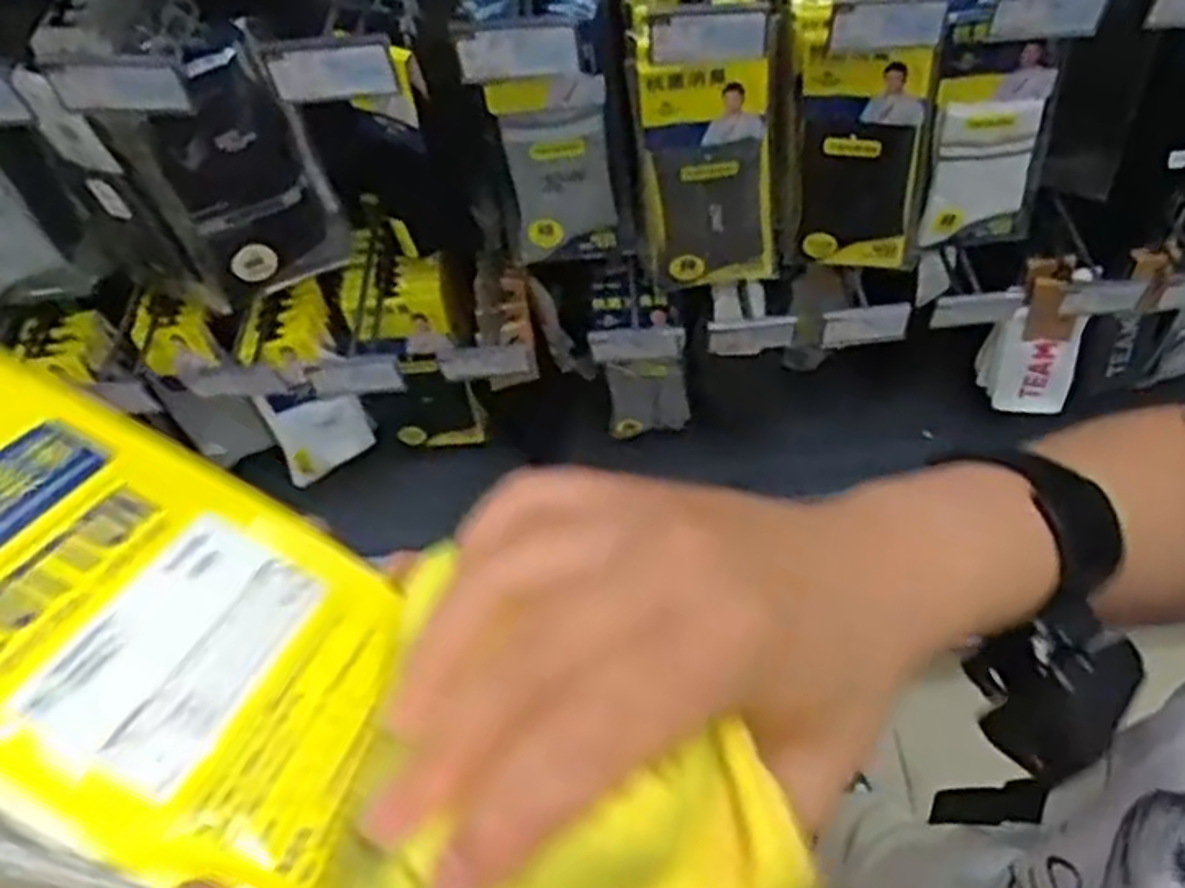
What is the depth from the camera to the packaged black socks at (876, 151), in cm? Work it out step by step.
Opposite edges: (869, 57), (856, 267)
Physical size across the view ≈ 17.5 cm
Size in pixels = √((869 - 856)² + (267 - 57)²) = 210 px
Focal length ≈ 990 px
Depth = focal length × physical size / size in pixels = 990 × 17.5 / 210 = 82.5 cm
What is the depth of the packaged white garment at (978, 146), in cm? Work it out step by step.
Opposite edges: (1028, 42), (995, 239)
Physical size across the view ≈ 17.4 cm
Size in pixels = √((1028 - 995)² + (239 - 42)²) = 200 px
Depth = focal length × physical size / size in pixels = 990 × 17.4 / 200 = 86.1 cm
